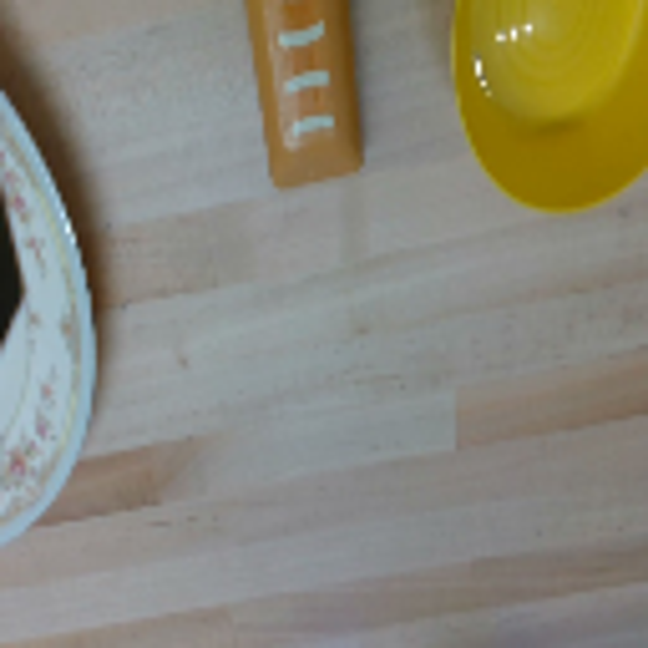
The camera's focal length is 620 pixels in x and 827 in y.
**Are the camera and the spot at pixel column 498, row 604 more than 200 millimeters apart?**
Yep.

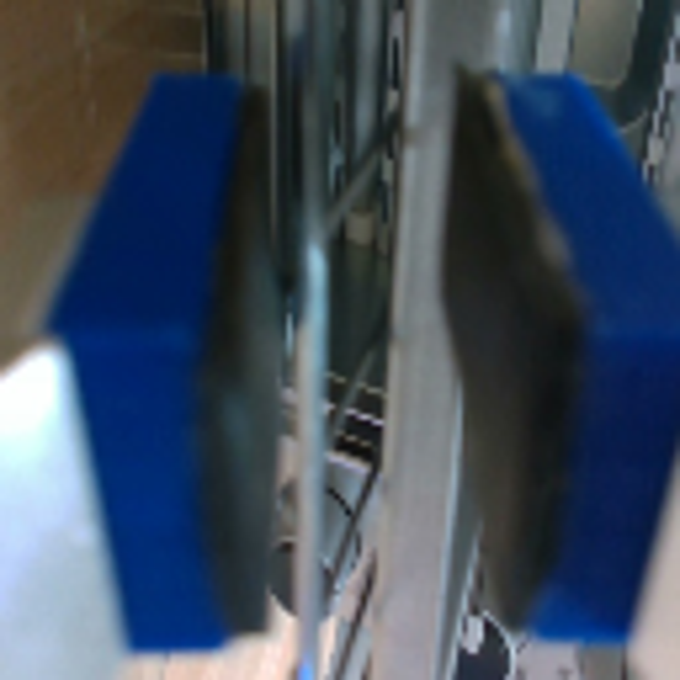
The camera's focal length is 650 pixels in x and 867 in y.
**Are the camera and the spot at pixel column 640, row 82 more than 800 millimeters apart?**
Nope.

